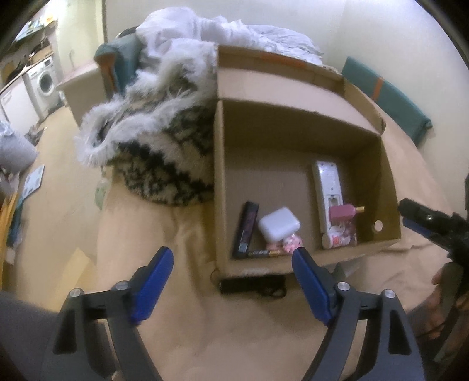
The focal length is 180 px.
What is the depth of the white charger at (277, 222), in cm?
24.2
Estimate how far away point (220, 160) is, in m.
0.163
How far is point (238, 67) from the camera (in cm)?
27.9
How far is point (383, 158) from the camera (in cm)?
22.2
